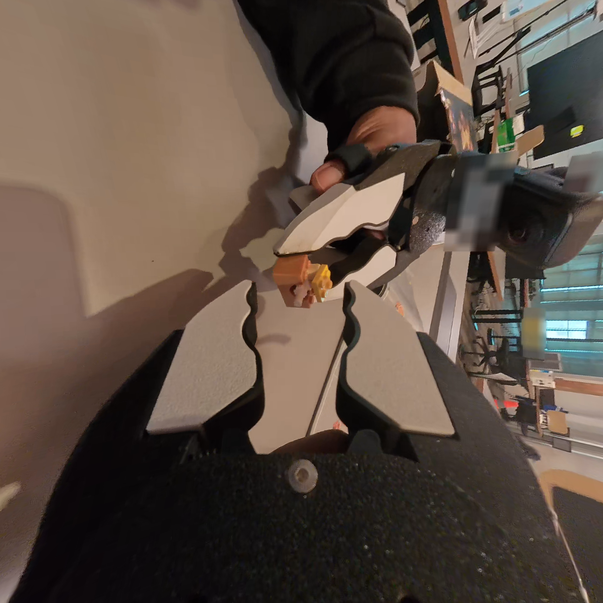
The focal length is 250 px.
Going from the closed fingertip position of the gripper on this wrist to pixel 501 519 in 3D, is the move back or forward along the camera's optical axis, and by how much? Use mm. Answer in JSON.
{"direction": "back", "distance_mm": 96}

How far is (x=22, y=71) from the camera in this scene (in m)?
0.12

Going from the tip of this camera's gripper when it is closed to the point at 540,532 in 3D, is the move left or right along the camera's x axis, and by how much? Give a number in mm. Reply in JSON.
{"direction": "right", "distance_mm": 44}

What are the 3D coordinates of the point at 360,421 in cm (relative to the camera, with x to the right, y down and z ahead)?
(1.7, 3.3, 7.1)

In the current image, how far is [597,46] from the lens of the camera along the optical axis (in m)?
3.57

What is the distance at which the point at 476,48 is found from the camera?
64.91 inches

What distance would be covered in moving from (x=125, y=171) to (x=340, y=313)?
228 mm

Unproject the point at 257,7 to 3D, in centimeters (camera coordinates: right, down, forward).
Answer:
(-3.6, -23.9, 20.5)

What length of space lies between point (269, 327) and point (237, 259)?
63 mm

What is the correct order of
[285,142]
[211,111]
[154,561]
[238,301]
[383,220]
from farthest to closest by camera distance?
1. [285,142]
2. [211,111]
3. [383,220]
4. [238,301]
5. [154,561]

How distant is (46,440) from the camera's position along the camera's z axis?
122 mm

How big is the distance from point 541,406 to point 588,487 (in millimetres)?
5238

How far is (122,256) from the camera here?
0.15 m

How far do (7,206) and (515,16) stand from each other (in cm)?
237.5

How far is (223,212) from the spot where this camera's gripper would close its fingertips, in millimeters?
98

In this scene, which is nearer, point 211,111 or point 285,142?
point 211,111

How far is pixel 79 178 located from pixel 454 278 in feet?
2.39

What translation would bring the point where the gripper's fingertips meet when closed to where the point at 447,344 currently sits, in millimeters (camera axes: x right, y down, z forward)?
(339, 110, 444)

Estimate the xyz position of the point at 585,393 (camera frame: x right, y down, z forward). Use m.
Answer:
(4.816, 1.566, 4.284)

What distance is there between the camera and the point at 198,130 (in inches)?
7.24

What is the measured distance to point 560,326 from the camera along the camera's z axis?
499.9 cm

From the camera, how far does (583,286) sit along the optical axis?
16.385 ft

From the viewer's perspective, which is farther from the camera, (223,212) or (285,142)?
(285,142)

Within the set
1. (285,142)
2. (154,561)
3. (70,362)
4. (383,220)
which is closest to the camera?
(154,561)

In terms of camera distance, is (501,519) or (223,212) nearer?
(501,519)

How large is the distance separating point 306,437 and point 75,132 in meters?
0.28

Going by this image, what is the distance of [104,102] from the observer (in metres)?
0.14
